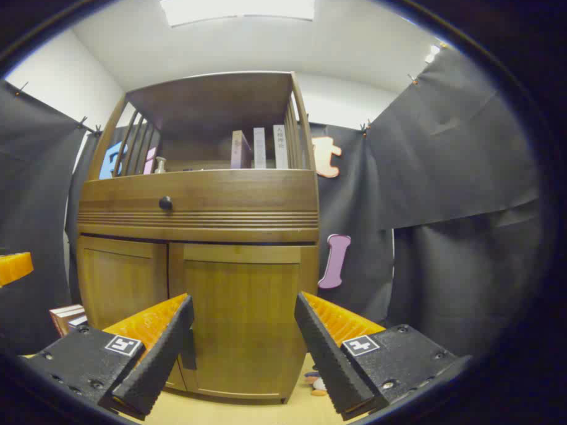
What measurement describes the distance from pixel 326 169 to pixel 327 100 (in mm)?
821

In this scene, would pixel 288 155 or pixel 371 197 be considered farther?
pixel 371 197

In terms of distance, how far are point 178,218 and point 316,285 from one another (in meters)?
0.290

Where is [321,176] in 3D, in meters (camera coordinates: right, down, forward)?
(0.233, -0.237, 1.150)

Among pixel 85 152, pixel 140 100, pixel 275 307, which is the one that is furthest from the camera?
pixel 85 152

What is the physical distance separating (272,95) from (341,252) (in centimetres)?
88.3

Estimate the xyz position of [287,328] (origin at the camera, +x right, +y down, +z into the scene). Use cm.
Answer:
(1.8, 24.4, 31.5)

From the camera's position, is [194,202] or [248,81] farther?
[248,81]

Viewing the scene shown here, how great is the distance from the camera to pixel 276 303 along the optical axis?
1.053 ft

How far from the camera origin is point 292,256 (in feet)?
1.102

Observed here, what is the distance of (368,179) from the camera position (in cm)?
109.7

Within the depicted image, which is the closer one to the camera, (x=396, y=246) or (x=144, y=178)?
(x=144, y=178)

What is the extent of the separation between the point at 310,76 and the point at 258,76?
4.777ft

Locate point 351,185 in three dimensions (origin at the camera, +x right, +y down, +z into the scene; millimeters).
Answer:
(403, -177, 1111)

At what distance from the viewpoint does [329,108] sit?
1370 mm

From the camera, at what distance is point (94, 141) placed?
2.738ft

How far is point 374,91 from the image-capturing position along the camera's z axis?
1.567 m

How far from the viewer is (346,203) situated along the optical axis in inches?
43.23

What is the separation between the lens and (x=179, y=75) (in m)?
1.265

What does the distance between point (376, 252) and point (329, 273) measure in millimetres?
281

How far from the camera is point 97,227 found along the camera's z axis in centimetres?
28.9

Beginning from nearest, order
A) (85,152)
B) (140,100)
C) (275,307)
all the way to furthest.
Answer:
(275,307) < (140,100) < (85,152)

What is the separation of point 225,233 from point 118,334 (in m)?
0.278
